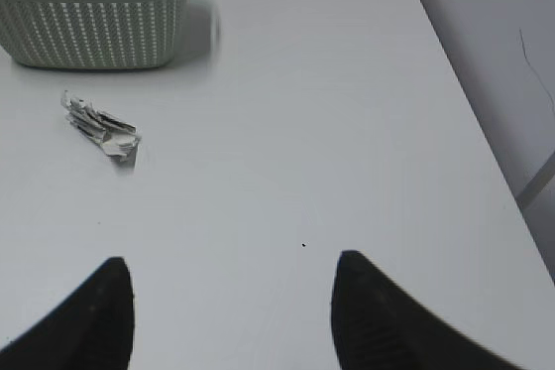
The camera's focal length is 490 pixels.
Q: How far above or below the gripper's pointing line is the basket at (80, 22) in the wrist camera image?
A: Up by 3 centimeters
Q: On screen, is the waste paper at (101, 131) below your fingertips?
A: No
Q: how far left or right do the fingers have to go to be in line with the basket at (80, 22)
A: Left by 13 centimeters
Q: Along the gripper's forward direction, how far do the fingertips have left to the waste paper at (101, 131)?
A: 32 centimeters
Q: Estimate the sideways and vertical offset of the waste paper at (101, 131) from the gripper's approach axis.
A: Left by 11 centimeters; down by 6 centimeters
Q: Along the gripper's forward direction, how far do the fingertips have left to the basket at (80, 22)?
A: 37 centimeters
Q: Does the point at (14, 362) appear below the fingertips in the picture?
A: Yes
